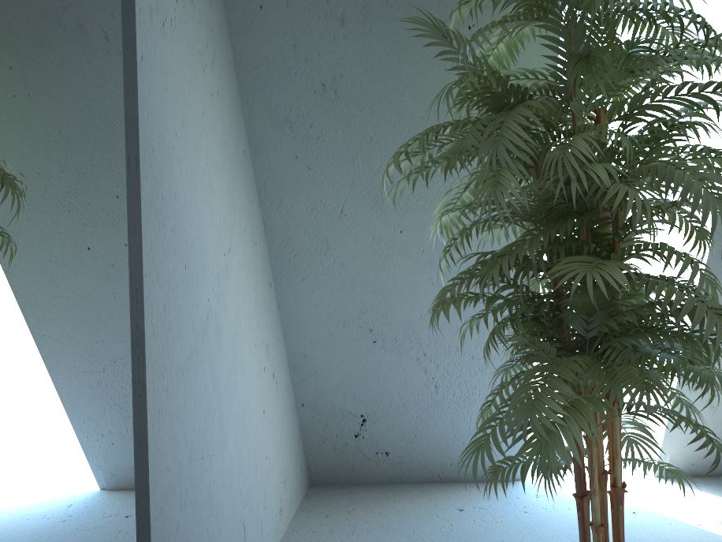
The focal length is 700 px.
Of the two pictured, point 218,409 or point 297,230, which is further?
point 297,230

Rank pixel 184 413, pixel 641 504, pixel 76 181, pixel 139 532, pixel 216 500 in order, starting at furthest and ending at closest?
pixel 641 504 → pixel 216 500 → pixel 184 413 → pixel 139 532 → pixel 76 181

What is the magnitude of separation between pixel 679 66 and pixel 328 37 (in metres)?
1.12

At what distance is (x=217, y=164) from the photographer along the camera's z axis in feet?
7.11

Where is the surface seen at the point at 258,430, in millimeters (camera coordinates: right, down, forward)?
(-376, 587, 2575)

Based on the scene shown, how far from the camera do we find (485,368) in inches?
126

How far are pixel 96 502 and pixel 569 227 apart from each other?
119cm

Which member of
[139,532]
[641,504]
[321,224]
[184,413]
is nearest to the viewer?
[139,532]

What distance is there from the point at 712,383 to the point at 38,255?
1.36 meters

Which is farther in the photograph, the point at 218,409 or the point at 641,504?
the point at 641,504

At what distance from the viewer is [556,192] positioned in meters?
1.55

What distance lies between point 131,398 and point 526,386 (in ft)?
2.75

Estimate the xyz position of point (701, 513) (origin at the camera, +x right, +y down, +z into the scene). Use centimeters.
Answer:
(146, 104, 300)

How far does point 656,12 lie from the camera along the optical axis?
5.64 feet

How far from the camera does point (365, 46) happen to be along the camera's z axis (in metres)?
2.39

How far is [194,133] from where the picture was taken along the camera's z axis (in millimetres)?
1944

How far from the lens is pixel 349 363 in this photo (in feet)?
10.6

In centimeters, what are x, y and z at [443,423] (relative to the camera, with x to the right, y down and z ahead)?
(40, 74, 342)

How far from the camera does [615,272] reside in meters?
1.40

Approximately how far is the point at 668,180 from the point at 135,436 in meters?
1.24

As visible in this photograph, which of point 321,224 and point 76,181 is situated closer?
point 76,181

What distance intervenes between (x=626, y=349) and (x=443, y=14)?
1.29m

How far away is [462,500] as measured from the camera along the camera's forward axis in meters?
3.33
